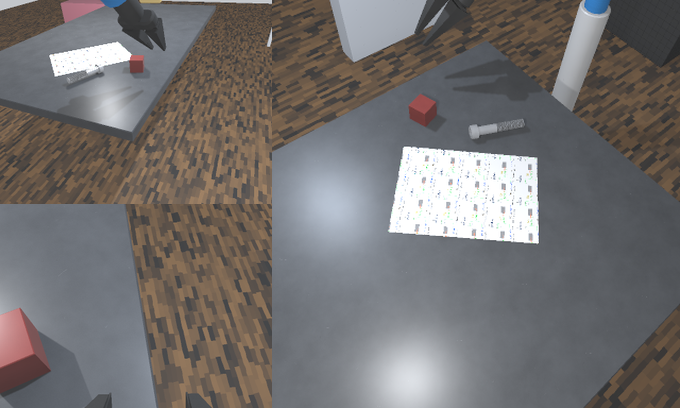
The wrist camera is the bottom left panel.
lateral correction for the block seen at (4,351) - Left
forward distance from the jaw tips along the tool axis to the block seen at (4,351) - 7.9 cm
